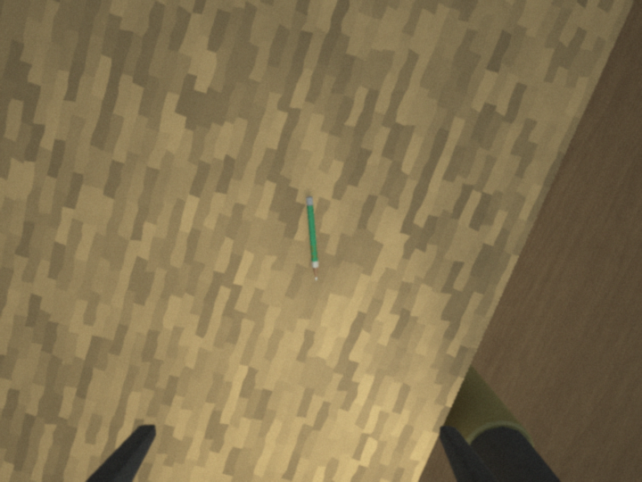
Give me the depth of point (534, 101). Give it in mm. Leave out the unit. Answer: 416
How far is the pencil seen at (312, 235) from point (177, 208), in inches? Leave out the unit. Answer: 6
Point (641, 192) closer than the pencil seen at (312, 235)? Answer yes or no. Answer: no
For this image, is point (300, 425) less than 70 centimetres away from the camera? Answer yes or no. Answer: yes
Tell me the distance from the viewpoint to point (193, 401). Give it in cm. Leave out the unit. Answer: 46
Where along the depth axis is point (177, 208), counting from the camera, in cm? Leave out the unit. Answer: 42
